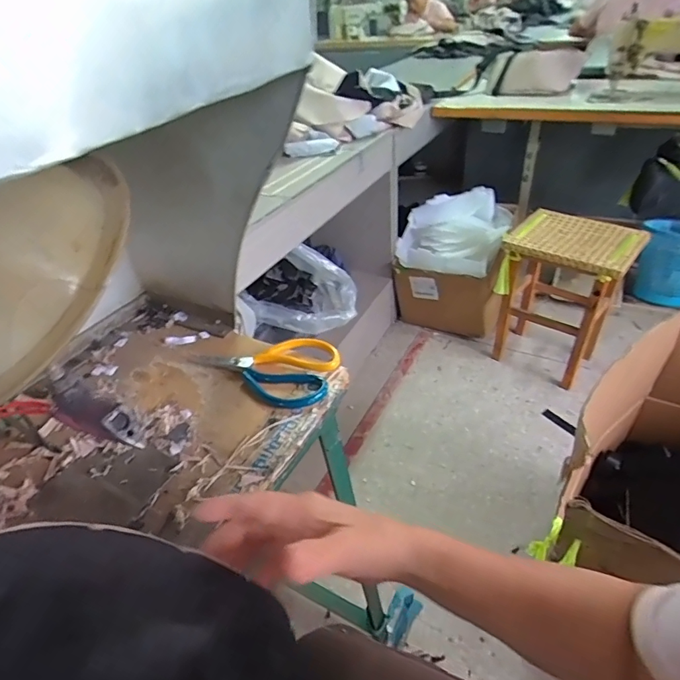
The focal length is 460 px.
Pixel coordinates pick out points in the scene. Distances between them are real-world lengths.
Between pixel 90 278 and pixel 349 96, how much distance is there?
1327 mm

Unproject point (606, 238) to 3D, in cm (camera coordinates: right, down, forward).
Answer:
(78.8, -30.1, 136.9)

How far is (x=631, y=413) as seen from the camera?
3.357ft

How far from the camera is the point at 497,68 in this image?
1.661 meters

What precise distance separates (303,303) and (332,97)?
62.2 centimetres

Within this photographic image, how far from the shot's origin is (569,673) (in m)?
0.339

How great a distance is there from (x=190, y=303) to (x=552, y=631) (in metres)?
0.551

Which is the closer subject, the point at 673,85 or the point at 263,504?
the point at 263,504

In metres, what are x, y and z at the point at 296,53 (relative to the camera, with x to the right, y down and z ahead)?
(-0.032, -0.209, 0.338)

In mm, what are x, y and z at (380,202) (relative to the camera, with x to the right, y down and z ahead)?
(148, -502, 1682)

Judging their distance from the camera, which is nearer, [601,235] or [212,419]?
[212,419]

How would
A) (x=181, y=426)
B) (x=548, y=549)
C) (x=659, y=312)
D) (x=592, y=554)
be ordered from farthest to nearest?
(x=659, y=312), (x=548, y=549), (x=592, y=554), (x=181, y=426)

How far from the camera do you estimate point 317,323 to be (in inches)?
51.46

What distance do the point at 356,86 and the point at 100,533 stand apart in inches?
57.32

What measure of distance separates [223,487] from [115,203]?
0.263 m

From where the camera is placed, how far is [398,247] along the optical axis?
1795 millimetres

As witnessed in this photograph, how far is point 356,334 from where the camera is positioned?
1.884m

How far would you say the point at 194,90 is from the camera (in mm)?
243

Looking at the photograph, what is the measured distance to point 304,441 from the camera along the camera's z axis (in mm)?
478

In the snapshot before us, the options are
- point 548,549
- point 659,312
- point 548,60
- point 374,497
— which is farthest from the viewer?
point 659,312

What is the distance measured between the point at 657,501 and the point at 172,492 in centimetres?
91.5

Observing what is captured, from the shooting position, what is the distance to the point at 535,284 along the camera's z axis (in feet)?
5.518

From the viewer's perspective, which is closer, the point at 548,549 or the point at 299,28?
the point at 299,28
